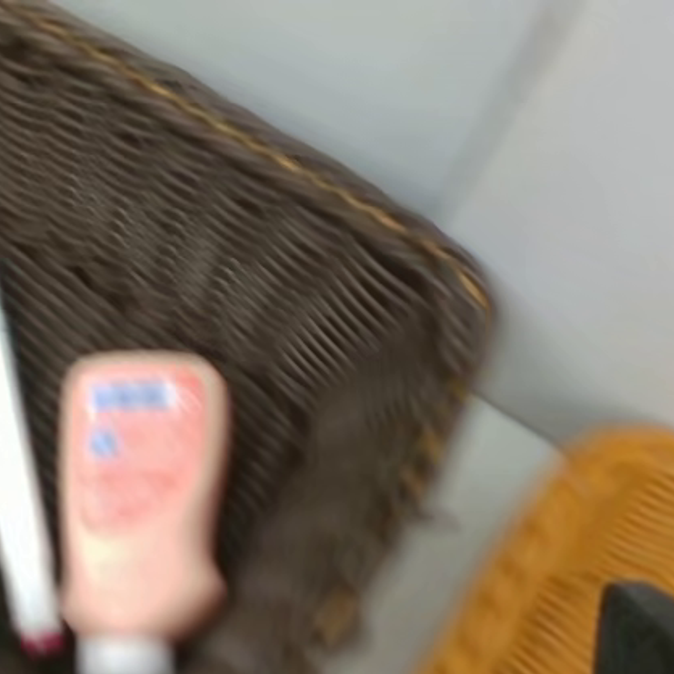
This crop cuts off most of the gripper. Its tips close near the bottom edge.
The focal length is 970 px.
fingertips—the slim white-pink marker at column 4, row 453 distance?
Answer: approx 22.6 centimeters
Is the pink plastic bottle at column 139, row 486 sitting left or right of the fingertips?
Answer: Should be left.
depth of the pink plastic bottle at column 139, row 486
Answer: Approximately 30.4 centimeters.
